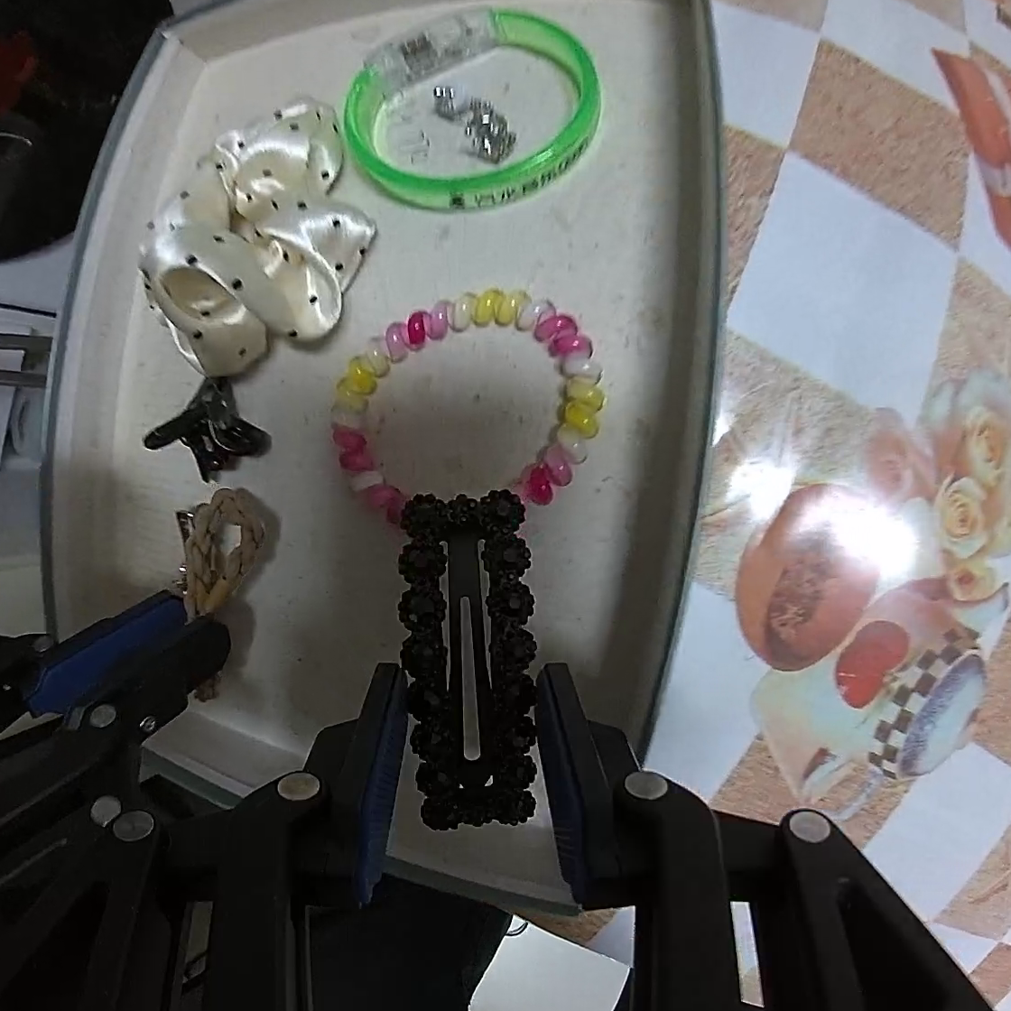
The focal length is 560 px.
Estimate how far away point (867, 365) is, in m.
0.118
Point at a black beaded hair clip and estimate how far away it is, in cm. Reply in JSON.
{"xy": [470, 780], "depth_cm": 11.9}
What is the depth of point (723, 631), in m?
0.138
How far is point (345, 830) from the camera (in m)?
0.073
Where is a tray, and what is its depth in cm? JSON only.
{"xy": [620, 242], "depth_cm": 12.9}
